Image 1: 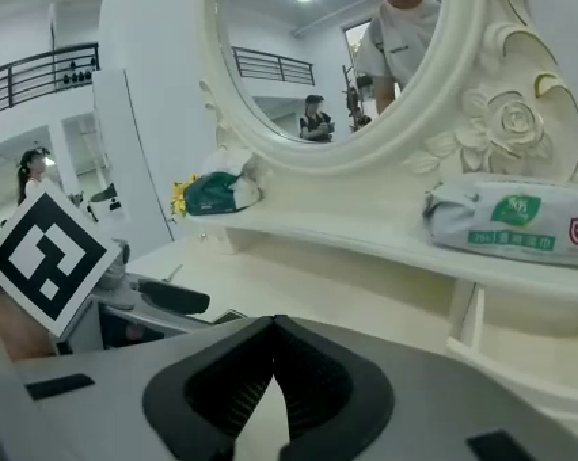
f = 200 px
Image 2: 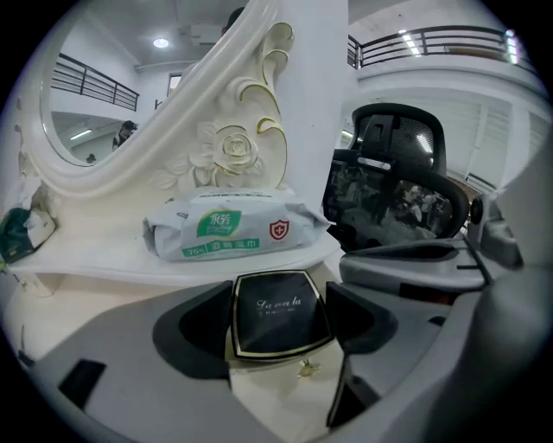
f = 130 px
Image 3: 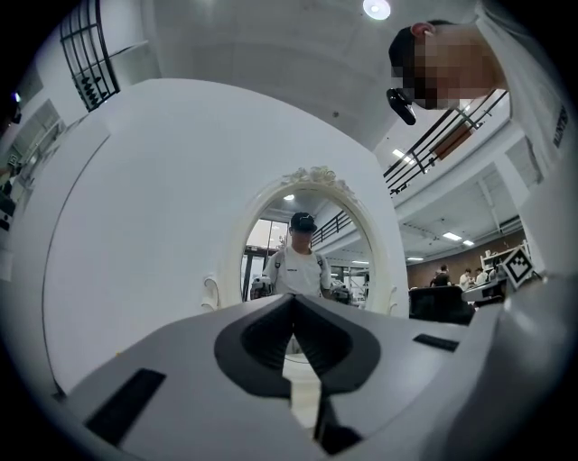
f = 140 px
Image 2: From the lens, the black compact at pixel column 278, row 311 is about 8 centimetres away.
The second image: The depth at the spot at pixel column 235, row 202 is 11 centimetres.
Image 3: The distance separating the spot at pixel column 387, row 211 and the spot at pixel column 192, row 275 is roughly 82 centimetres.
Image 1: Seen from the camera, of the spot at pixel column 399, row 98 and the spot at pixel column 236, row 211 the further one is the spot at pixel column 236, row 211.
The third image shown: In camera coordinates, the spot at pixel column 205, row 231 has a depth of 33 centimetres.
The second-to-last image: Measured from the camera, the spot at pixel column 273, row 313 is 8 centimetres away.
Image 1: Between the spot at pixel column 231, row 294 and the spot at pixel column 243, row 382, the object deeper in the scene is the spot at pixel column 231, row 294.
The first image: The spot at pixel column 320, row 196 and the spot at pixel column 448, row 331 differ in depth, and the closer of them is the spot at pixel column 448, row 331.
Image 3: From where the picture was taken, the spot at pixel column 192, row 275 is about 28 centimetres away.
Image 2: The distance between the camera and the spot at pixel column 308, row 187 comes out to 30 centimetres.
